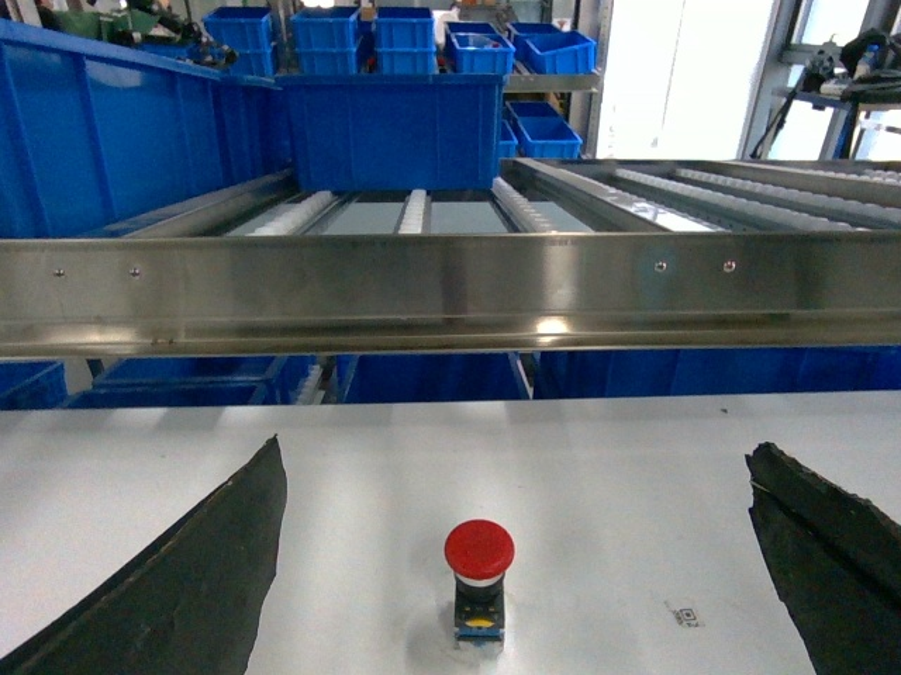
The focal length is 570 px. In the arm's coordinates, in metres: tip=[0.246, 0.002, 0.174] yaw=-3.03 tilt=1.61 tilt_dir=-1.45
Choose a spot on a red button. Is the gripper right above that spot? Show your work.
Red button: at (479, 577)
Where the gripper would land: below the image
Gap right in the image ≈ 0.001 m
Gap up in the image ≈ 0.124 m
Image right, in the arm's axes = (cos(yaw), sin(yaw)) = (cos(-3.03), sin(-3.03)) = (-0.994, -0.111)
Image up, in the arm's axes = (-sin(yaw), cos(yaw)) = (0.111, -0.994)
Move = gap right * image right + gap up * image up = 0.001 * (-0.994, -0.111) + 0.124 * (0.111, -0.994) = (0.013, -0.123) m
Goal = tip + move = (0.246, 0.002) + (0.013, -0.123) = (0.259, -0.121) m
Length of the move = sqrt(0.013^2 + (-0.123)^2) = 0.124 m
Lined up (within 0.02 m)? 0.124 >= 0.02, so no
